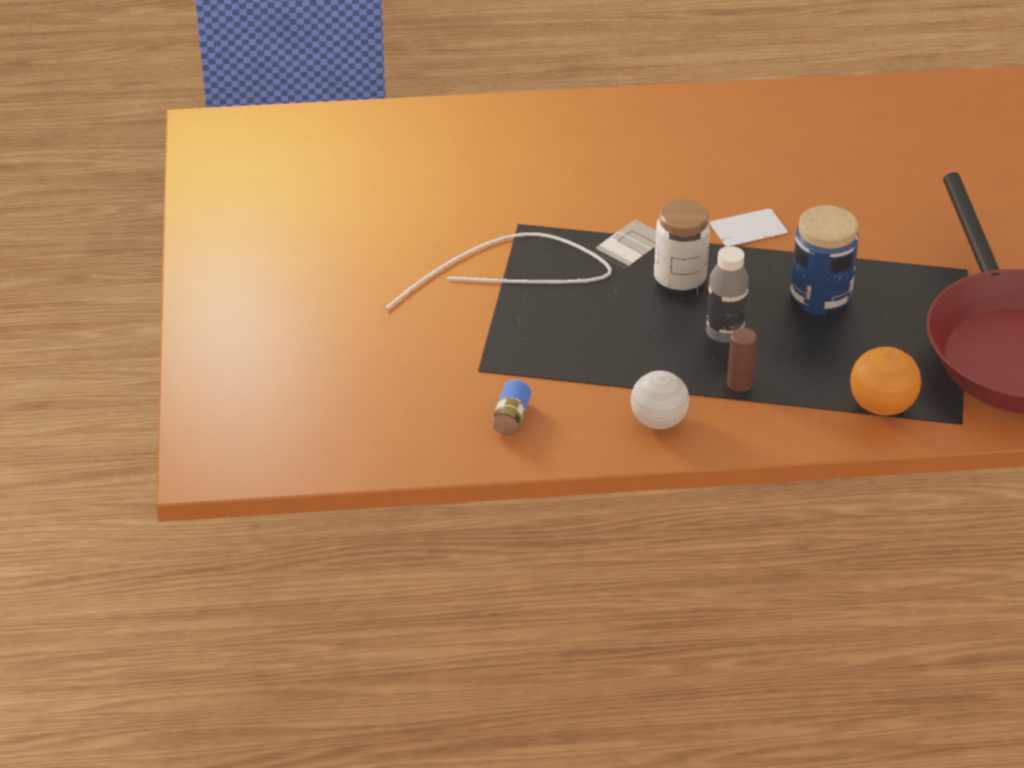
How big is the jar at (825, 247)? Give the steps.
Real size ~ 13.1 cm
Edges: (818, 314), (830, 206)
Size in pixels = sqrt((830 - 818)**2 + (314 - 206)**2) = 109 px
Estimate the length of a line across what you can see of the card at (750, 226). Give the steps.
Real size ~ 8.4 cm
Edges: (717, 234), (779, 220)
Size in pixels = sqrt((779 - 717)**2 + (234 - 220)**2) = 64 px
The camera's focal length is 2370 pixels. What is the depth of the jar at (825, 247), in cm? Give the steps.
Distance = focal length * real size / size in pixels = 2370 * 13.1 / 109 = 284.8 cm
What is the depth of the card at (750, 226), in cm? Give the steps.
Distance = focal length * real size / size in pixels = 2370 * 8.4 / 64 = 311.1 cm
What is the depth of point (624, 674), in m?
3.609
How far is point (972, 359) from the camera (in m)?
2.822
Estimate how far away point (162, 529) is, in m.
3.845
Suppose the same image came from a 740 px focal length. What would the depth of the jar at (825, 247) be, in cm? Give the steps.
Distance = focal length * real size / size in pixels = 740 * 13.1 / 109 = 88.9 cm
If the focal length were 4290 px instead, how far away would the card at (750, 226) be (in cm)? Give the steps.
Distance = focal length * real size / size in pixels = 4290 * 8.4 / 64 = 563.1 cm
